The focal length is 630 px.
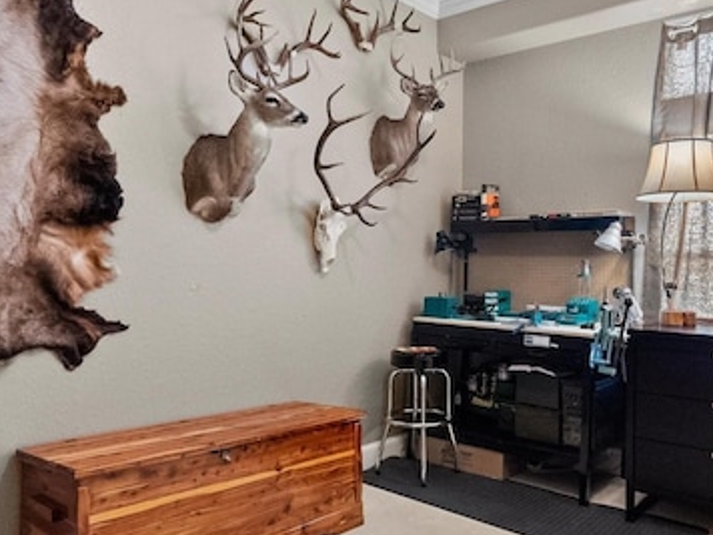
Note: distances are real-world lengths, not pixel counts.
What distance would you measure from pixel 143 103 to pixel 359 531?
219cm

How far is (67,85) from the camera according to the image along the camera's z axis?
262 centimetres

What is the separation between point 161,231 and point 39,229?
0.51m

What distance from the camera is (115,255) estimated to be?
9.04ft

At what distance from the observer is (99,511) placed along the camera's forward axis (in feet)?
7.20

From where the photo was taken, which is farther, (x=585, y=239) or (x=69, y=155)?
(x=585, y=239)

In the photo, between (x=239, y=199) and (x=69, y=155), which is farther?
(x=239, y=199)

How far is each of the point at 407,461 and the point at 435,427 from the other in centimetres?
28

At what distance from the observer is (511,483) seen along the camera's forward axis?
3587mm

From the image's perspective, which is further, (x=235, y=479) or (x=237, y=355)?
(x=237, y=355)

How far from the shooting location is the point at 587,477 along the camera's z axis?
10.6 ft

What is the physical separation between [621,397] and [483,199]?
5.05 feet

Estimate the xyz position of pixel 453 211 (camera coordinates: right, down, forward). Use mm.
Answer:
(690, -395, 4379)

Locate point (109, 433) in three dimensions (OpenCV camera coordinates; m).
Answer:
(-1.02, 0.69, 2.72)

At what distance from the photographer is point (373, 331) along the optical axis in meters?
3.93

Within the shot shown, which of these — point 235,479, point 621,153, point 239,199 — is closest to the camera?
point 235,479

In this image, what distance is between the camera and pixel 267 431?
270cm

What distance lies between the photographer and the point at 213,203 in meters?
3.06

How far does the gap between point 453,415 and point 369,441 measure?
1.79 feet

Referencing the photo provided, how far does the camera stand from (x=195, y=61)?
303 centimetres

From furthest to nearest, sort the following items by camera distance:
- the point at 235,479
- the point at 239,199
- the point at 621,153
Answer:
1. the point at 621,153
2. the point at 239,199
3. the point at 235,479

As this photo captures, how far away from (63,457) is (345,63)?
8.37 feet

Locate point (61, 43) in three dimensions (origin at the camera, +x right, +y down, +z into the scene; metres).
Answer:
(-1.17, -0.89, 2.60)
